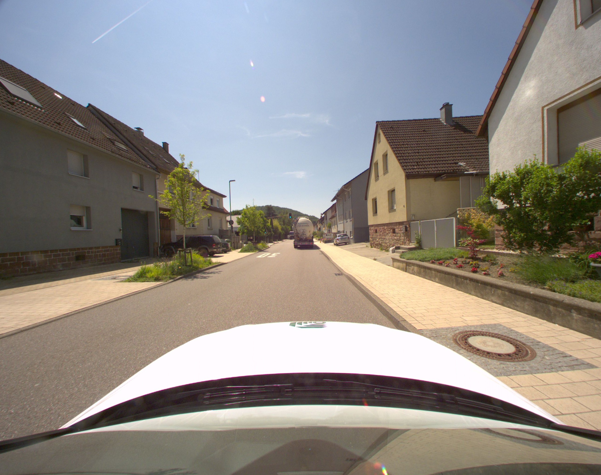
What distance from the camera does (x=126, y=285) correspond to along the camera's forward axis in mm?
7636

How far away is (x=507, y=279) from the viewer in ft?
13.9

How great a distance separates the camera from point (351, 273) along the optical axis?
8463mm

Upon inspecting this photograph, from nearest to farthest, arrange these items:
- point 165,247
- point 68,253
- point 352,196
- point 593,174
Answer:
point 593,174
point 68,253
point 165,247
point 352,196

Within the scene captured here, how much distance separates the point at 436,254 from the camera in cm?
731

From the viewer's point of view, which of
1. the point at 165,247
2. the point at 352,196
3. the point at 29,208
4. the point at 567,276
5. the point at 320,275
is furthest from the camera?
the point at 352,196

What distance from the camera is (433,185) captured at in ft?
42.6

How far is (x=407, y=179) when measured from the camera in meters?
13.0

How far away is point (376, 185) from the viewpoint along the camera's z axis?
18110 millimetres

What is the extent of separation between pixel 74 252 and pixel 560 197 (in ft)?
60.3

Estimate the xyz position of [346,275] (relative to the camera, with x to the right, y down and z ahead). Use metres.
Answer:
(1.57, 1.44, 8.42)

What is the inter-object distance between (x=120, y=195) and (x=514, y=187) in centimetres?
1925

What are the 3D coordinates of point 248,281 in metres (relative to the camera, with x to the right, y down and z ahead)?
(-2.01, 1.60, 8.04)

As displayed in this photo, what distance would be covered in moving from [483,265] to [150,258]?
20395 mm

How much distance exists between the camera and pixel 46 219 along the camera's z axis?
10419 millimetres

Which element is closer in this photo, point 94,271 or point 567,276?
point 567,276

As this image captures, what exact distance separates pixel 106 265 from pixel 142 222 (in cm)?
515

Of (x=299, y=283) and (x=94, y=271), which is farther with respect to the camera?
(x=94, y=271)

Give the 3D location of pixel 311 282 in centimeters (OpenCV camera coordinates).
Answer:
(21, 152, 746)

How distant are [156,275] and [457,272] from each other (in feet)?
32.2

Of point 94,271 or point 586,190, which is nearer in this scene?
point 586,190

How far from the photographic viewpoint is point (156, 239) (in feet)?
59.1

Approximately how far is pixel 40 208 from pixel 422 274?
52.5 feet
